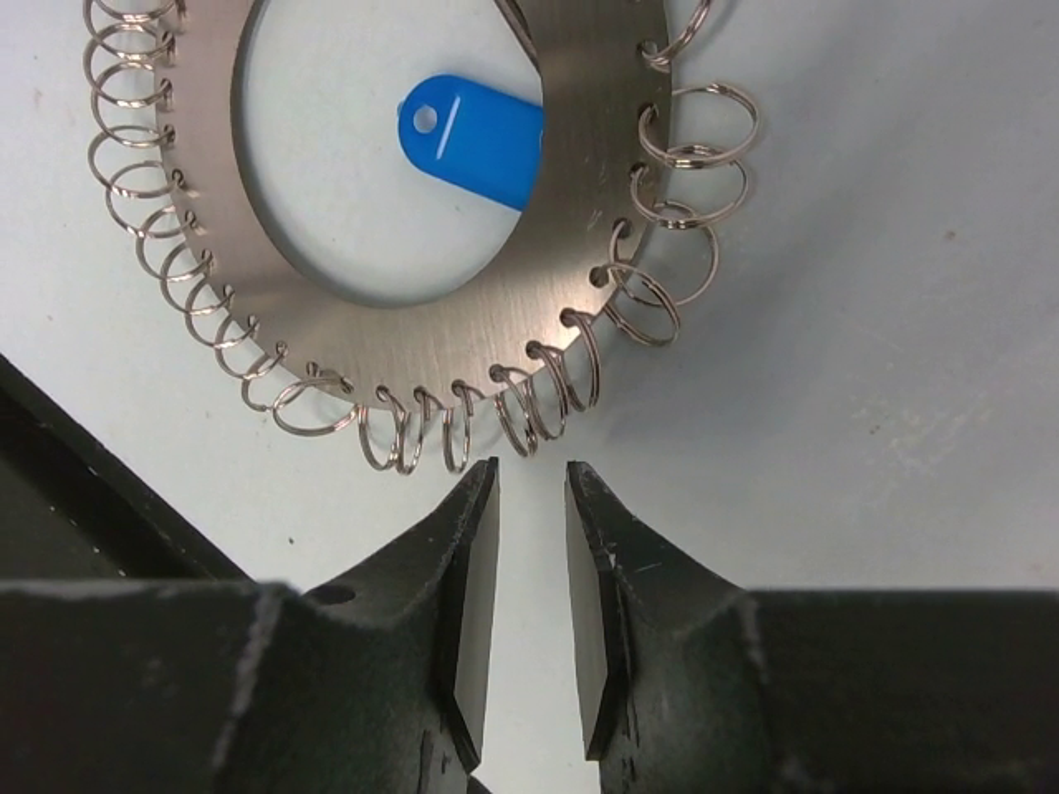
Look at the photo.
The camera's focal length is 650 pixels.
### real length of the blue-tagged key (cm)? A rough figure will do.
Somewhere around 4 cm.

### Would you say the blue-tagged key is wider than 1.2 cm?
Yes

